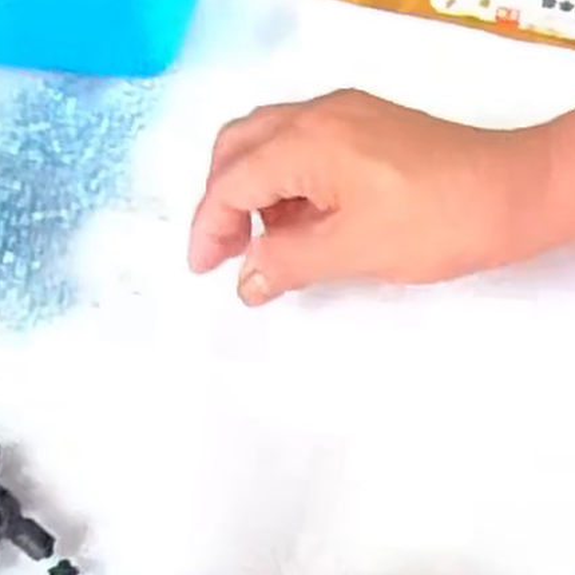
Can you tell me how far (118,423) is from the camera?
0.394m

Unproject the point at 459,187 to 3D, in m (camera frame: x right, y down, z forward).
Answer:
(0.056, -0.033, 0.331)

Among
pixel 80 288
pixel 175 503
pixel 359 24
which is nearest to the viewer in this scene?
pixel 175 503

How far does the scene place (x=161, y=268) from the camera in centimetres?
41.5

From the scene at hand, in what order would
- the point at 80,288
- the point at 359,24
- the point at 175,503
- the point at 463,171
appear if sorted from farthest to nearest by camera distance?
the point at 359,24 → the point at 80,288 → the point at 175,503 → the point at 463,171

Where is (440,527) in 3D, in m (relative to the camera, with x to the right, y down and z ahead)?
(0.054, 0.084, 0.358)

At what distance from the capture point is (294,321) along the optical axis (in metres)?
0.401

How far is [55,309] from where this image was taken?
1.363ft

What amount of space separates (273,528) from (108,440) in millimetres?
71

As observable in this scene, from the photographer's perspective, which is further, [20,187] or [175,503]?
[20,187]

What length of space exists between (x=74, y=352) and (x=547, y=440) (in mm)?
183

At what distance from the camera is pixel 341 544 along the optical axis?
35.8 cm

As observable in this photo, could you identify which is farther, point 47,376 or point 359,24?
point 359,24

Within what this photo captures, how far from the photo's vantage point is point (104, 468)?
38.7 centimetres

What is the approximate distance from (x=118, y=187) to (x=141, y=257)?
0.125 feet

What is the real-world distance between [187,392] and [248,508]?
0.166 feet

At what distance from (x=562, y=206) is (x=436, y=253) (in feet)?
0.147

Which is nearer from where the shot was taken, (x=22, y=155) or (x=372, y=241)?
(x=372, y=241)

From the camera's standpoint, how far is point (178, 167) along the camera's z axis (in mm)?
439

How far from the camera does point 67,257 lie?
1.394 ft

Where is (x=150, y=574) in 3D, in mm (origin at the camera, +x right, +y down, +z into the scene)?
(-46, 99, 364)

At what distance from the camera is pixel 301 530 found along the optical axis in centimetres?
36.6

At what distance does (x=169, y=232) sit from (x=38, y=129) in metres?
0.083
